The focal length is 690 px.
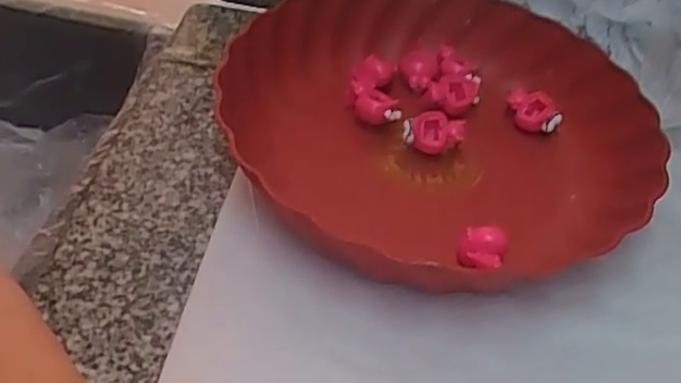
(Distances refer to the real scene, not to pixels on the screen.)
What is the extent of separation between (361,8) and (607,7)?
0.169 m

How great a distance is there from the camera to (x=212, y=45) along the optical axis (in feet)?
1.595

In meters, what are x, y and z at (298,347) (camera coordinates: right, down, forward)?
(-0.019, 0.069, 0.308)

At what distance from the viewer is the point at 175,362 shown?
0.311 m

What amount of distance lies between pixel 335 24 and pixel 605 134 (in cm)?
18.1

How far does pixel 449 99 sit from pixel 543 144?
67 mm

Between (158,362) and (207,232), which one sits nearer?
(158,362)

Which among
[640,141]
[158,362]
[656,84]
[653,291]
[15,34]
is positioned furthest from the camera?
[15,34]

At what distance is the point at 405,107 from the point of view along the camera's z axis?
0.425m

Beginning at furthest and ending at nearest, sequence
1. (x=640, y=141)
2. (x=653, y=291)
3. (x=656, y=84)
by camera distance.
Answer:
(x=656, y=84) → (x=640, y=141) → (x=653, y=291)

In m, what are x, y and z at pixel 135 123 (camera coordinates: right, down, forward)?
(-0.126, -0.042, 0.426)

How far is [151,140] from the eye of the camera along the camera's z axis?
0.414m

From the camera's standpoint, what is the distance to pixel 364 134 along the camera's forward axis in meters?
0.424

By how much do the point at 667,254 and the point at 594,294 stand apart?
61 mm

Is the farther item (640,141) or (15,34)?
(15,34)

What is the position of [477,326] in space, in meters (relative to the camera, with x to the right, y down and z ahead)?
(0.064, 0.063, 0.323)

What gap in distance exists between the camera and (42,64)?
67.6cm

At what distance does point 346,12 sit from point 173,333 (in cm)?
24.0

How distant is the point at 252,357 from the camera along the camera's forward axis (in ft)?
1.012

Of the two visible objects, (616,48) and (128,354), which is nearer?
(128,354)

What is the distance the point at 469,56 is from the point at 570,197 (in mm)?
123

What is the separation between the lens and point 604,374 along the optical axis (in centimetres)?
31.6

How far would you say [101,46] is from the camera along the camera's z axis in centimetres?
64.9
